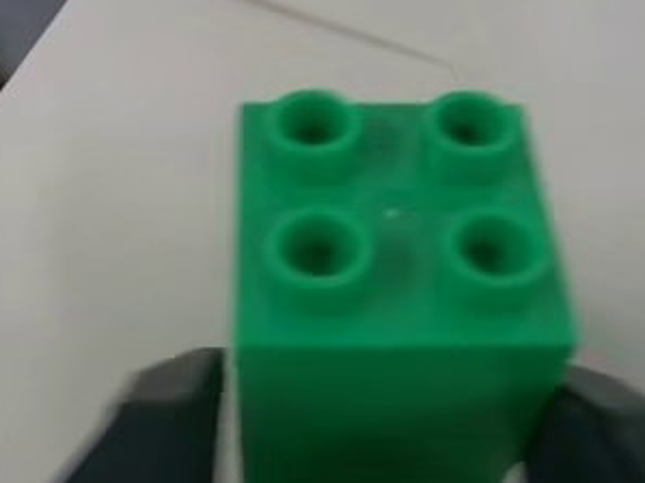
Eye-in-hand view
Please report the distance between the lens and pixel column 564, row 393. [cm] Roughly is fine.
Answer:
9 centimeters or so.
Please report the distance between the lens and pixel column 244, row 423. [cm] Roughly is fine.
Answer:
9 centimeters or so.
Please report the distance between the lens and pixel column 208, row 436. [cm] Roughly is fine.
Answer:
9 centimeters or so.
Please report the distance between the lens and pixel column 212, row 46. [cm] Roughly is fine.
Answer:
17 centimeters or so.
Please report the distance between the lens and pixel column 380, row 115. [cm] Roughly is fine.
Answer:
10 centimeters or so.
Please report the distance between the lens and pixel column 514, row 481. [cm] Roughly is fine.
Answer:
10 centimeters or so.
